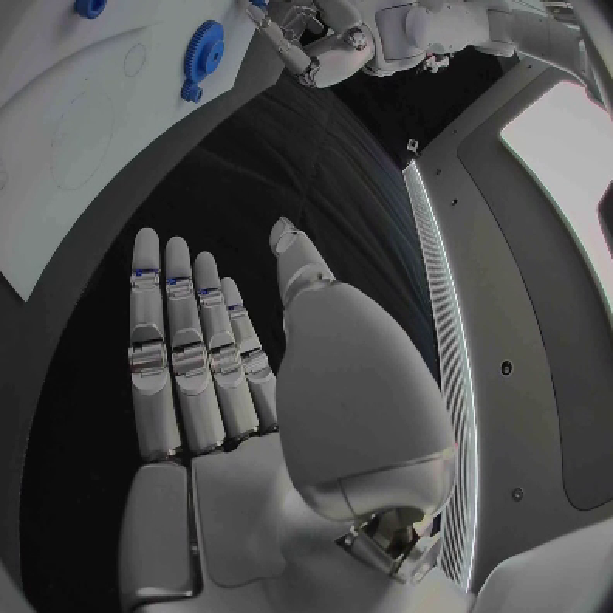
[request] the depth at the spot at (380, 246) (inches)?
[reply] Roughly 52.8 in from the viewpoint.
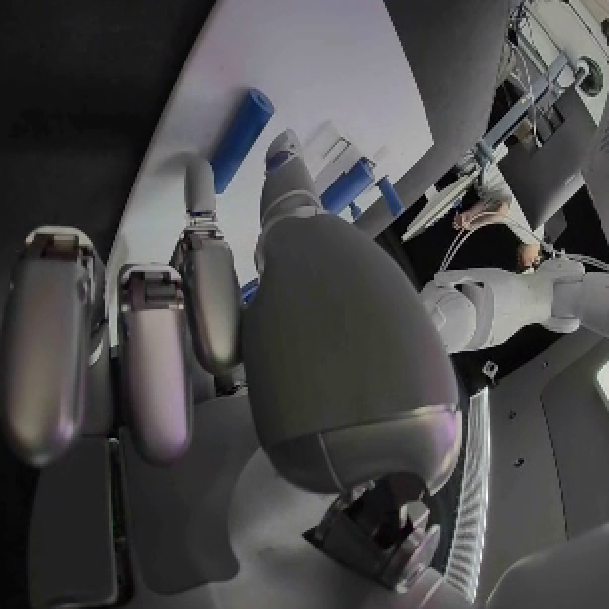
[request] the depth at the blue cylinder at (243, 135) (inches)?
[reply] Roughly 4.2 in from the viewpoint.
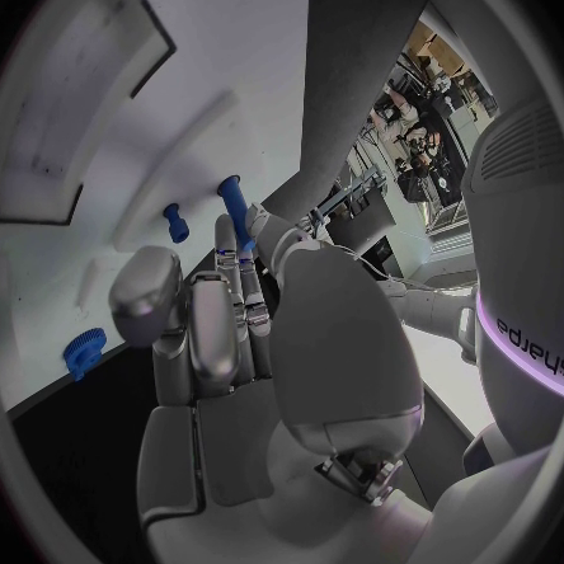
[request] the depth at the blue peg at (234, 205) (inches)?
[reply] Roughly 4.9 in from the viewpoint.
